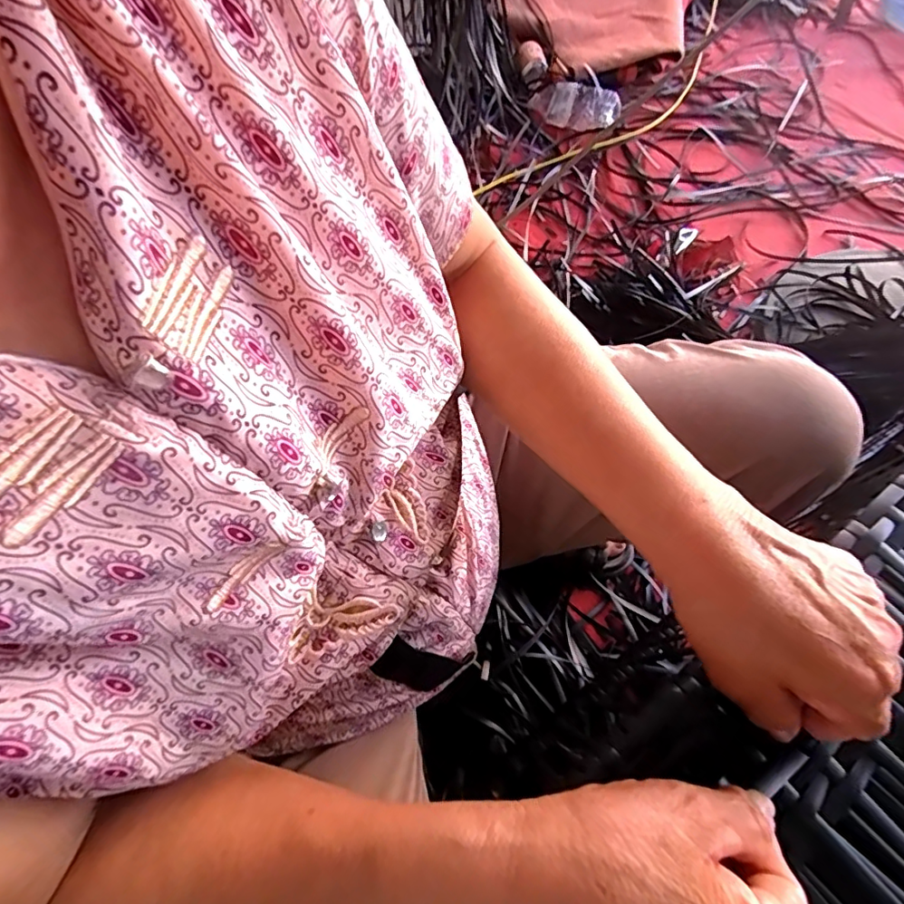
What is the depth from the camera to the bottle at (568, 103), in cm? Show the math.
Opposite edges: (528, 101), (620, 112)
Real span across the line of sight ≈ 21.7 cm
Apparent span = √((620 - 528)² + (112 - 101)²) = 93 px
Focal length ≈ 510 px
Distance = focal length × real span / apparent span = 510 × 21.7 / 93 = 119.0 cm
